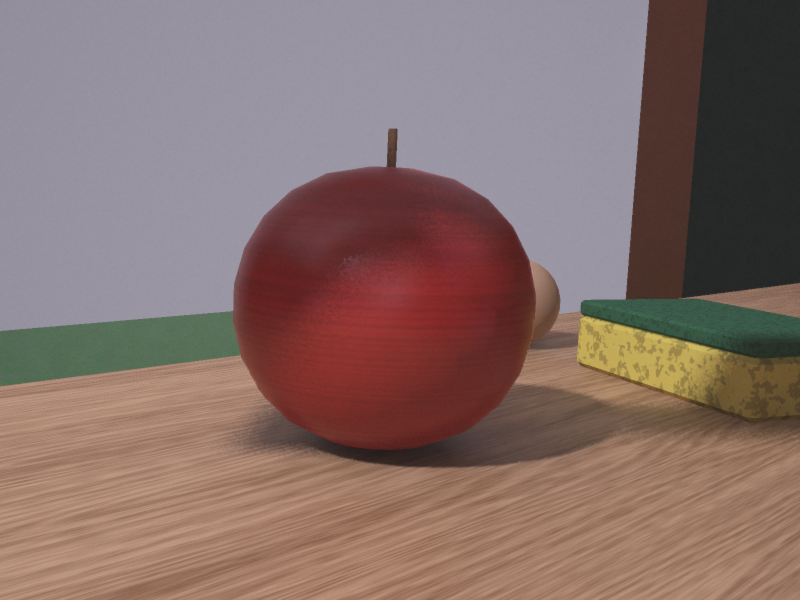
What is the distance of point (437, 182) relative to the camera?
23.4 centimetres

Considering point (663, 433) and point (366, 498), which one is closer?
point (366, 498)

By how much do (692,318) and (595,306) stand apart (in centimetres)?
4.3

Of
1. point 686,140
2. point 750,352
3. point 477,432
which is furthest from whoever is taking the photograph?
point 686,140

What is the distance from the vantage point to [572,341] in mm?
442

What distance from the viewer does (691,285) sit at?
2192 mm

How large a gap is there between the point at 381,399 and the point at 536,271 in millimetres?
202

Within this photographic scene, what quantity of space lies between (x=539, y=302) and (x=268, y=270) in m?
0.20

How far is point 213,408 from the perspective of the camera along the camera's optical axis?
11.17 inches

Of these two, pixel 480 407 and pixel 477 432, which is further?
pixel 477 432

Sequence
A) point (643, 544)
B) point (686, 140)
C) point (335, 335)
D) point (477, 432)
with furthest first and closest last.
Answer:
1. point (686, 140)
2. point (477, 432)
3. point (335, 335)
4. point (643, 544)

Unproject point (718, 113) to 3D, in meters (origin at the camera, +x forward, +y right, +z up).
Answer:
(2.124, 0.725, 0.425)

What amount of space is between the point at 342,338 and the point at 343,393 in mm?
14

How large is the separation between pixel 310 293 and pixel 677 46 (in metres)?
5.19

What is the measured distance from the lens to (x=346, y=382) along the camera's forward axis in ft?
0.71

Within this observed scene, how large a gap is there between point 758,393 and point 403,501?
0.468 feet

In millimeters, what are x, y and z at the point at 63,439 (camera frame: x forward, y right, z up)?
(244, -88, -37)

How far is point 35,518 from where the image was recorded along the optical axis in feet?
0.62

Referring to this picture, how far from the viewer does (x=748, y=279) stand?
2.10 m

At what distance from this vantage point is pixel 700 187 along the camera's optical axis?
216.3cm

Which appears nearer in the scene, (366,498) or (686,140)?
(366,498)

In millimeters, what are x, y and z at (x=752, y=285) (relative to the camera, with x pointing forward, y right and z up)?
(2094, 792, 33)

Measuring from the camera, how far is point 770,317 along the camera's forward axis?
0.35 m
